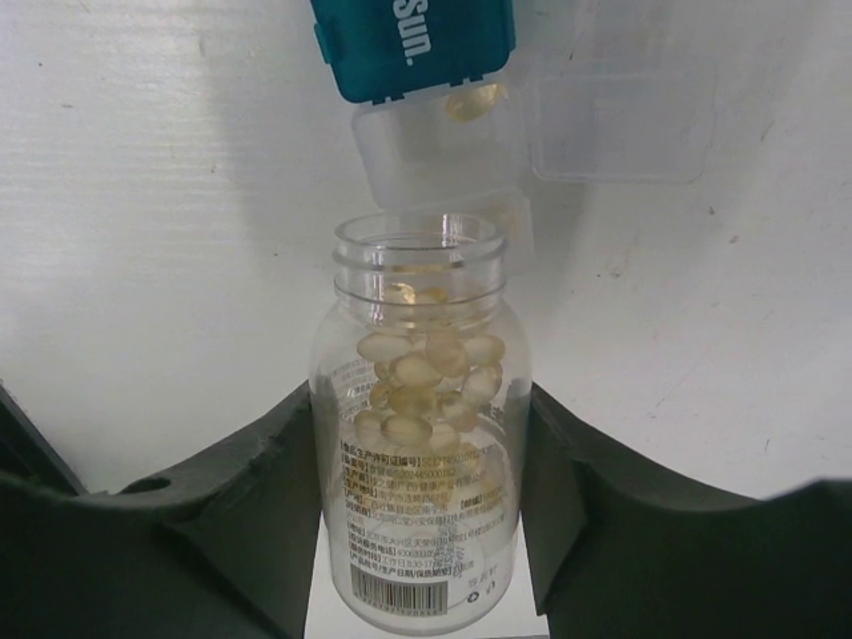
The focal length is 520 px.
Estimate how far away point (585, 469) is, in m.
0.08
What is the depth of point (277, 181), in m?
0.15
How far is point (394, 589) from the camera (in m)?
0.12
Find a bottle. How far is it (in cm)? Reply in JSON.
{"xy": [421, 382], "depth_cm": 10.7}
